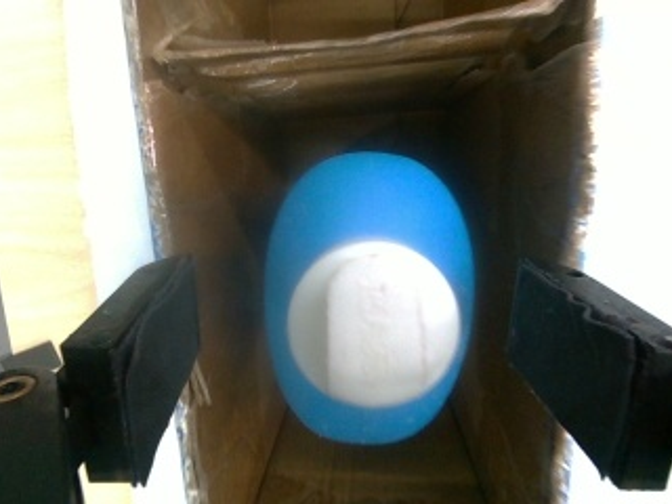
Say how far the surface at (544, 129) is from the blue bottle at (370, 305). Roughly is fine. Looks like 7 centimetres.
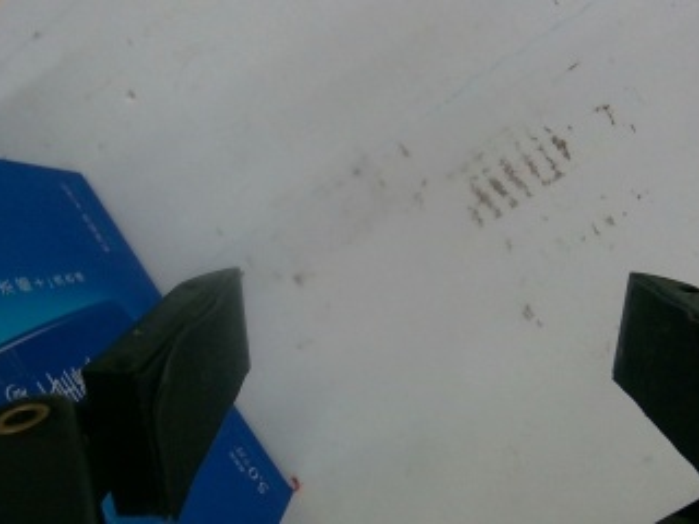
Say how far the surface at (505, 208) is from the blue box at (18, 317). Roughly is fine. Looks like 25 centimetres.
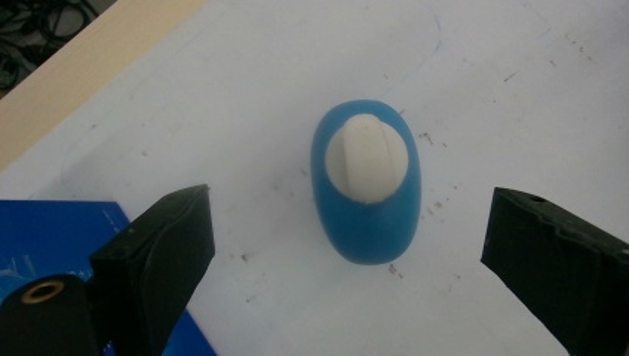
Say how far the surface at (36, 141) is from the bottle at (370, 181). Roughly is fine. Looks like 42 centimetres.
